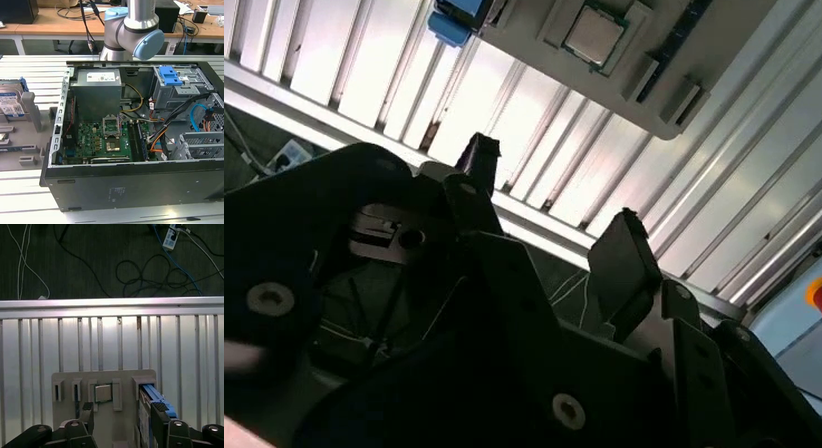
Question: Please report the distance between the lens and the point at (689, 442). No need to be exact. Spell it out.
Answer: Seven centimetres

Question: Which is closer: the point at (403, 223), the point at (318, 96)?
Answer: The point at (403, 223)

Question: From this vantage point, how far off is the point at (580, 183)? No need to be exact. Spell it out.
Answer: Thirty-nine centimetres

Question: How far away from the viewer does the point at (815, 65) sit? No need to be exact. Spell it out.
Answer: Thirty-three centimetres

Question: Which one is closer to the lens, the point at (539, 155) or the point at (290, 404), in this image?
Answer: The point at (290, 404)

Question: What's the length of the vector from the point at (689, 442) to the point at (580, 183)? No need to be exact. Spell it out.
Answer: Thirty-three centimetres

